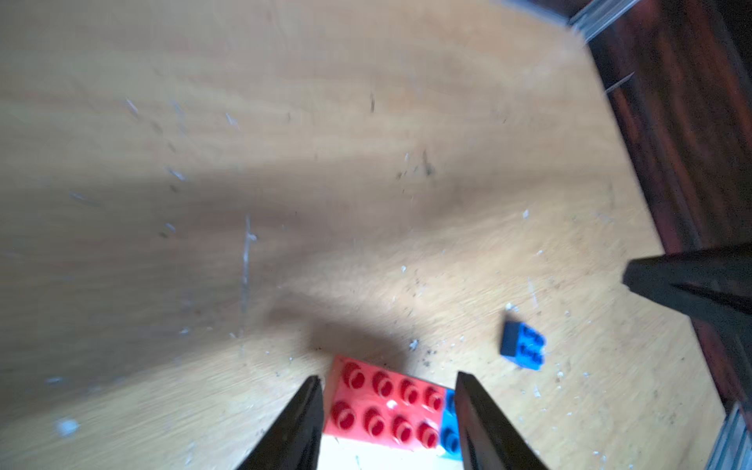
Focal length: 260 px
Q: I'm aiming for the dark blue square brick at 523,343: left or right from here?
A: right
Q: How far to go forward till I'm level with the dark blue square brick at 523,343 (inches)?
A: roughly 4.4 in
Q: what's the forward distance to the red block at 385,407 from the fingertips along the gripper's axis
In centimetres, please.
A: roughly 2.0 cm
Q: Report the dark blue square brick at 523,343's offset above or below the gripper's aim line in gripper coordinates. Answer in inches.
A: down by 4.0 in
